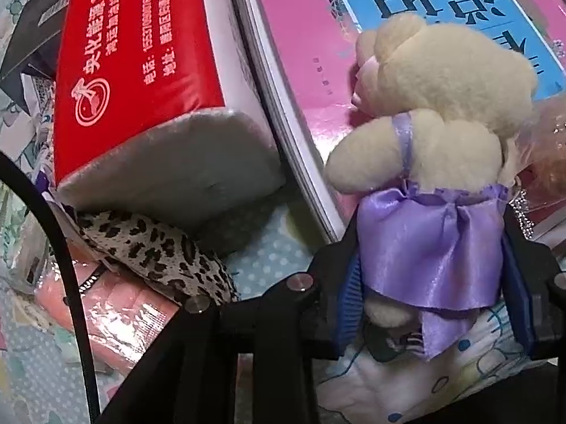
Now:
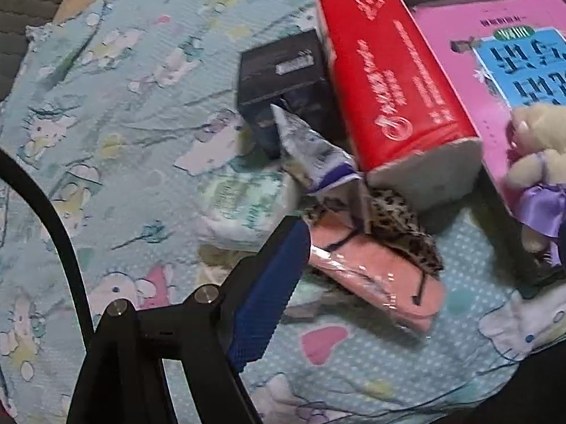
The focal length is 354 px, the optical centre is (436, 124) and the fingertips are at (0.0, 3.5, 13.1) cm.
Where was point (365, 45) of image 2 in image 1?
out of view
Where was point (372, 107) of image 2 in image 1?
[77, 65]
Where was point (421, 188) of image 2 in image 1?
[169, 197]
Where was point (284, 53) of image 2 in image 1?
out of view
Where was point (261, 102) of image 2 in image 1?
[17, 71]
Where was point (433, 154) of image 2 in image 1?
[139, 148]
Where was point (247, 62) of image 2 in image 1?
[27, 14]
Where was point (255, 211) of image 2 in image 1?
[7, 235]
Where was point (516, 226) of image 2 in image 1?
[349, 267]
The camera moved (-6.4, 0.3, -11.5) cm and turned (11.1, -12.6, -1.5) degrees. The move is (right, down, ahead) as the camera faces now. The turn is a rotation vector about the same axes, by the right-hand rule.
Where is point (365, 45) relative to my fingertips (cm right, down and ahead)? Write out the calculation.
Same point in image 1: out of view, so can't triangulate
Estimated depth ≈ 24.5 cm
Right of the camera ≈ -5.1 cm
Down from the camera ≈ -5.6 cm
Offset = (right, down, depth) − fingertips = (-5.1, -5.6, 24.5) − (0.0, 3.5, 13.1) = (-5.1, -9.1, 11.4) cm
Would the fingertips close on that exact spot? no
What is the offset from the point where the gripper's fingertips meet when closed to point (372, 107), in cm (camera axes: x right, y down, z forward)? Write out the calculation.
Same point in image 1: (77, 65)
Lens distortion: too large to triangulate
Estimated depth ≈ 21.3 cm
Right of the camera = (x − centre x) × depth ÷ focal length = (372 − 436) × 21.3 ÷ 354 = -3.9 cm
Down from the camera = (y − centre y) × depth ÷ focal length = (107 − 124) × 21.3 ÷ 354 = -1.0 cm
Offset = (right, down, depth) − fingertips = (-3.9, -1.0, 21.3) − (0.0, 3.5, 13.1) = (-3.9, -4.5, 8.2) cm
Would the fingertips close on that exact spot? no
